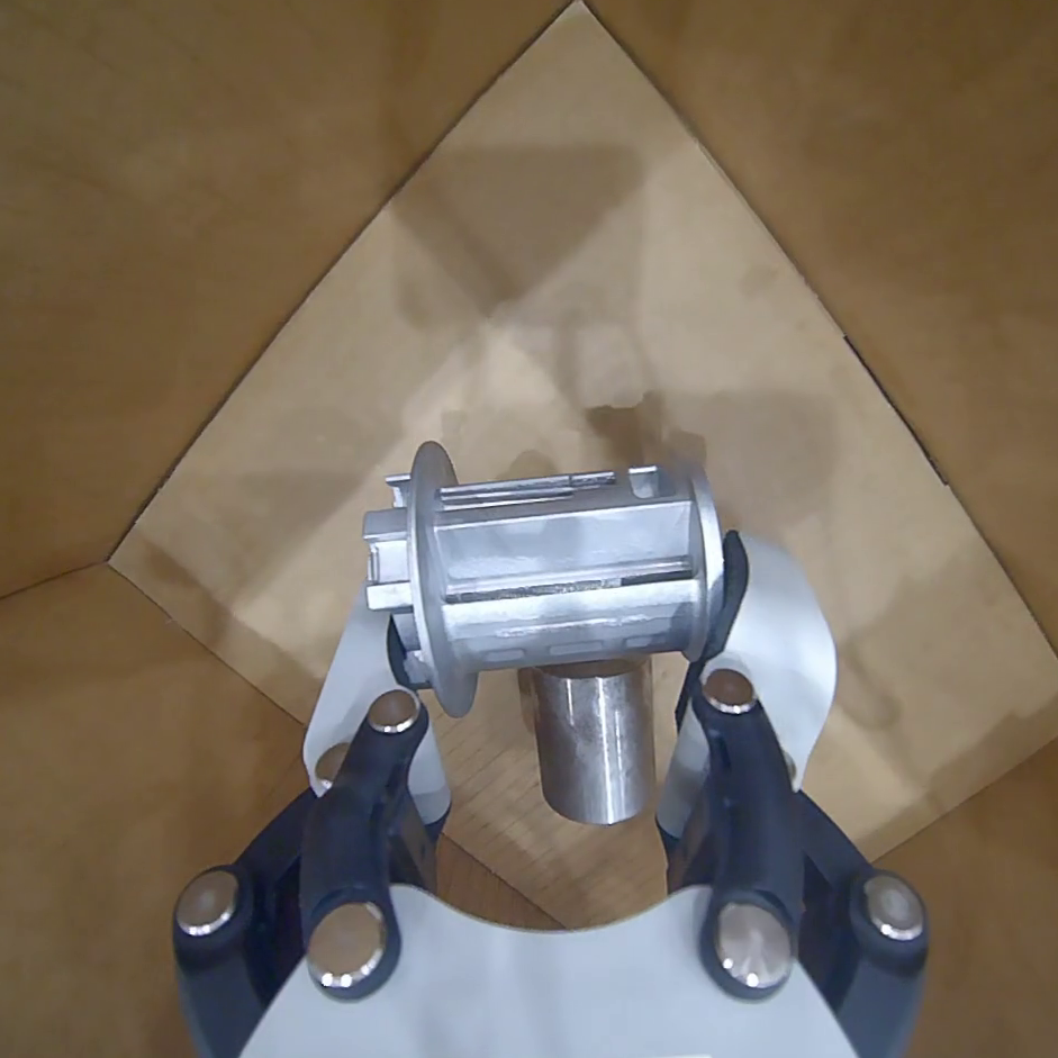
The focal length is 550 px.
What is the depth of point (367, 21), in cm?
8.9
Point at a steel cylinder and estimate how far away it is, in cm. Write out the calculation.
Position in the image: (588, 708)
Opposite edges: (537, 749), (652, 737)
Apparent size = sqrt((652 - 537)^2 + (749 - 737)^2) = 116 px
Real size: about 3.3 cm
Distance from the camera = focal length * real size / apparent size = 550 * 3.3 / 116 = 15.6 cm
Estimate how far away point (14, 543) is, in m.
0.13
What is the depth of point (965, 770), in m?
0.20
